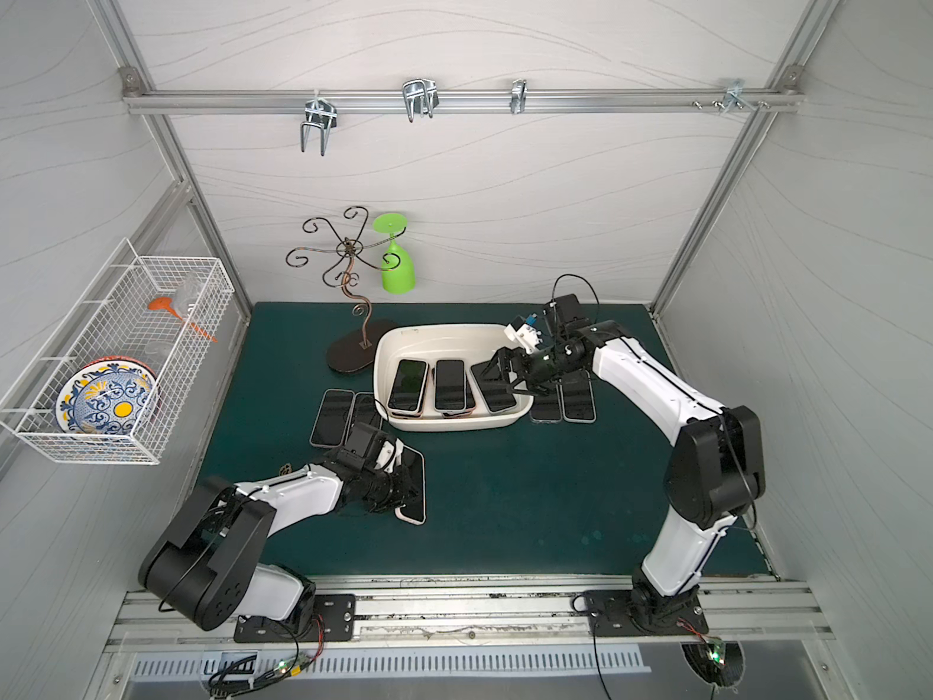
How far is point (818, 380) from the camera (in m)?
0.758
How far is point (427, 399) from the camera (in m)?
1.033
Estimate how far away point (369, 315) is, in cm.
105.9
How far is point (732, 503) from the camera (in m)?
0.500
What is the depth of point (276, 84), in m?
0.828
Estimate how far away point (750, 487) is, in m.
0.504
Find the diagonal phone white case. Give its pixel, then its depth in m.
(577, 405), 1.008 m
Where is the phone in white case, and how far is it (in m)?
(540, 411), 1.012 m
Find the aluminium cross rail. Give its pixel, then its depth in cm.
(138, 101), 78.8 cm
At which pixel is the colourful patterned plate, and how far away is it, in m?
(108, 396), 0.634 m
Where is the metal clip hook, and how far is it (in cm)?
(421, 95), 78.5 cm
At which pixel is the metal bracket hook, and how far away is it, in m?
(734, 90), 0.781 m
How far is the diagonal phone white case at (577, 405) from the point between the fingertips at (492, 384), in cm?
26.2
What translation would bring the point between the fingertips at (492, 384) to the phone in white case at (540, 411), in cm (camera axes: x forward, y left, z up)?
14.0, -13.0, -7.5
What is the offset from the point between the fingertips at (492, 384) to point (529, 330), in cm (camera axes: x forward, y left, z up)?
-3.4, -6.7, 10.7
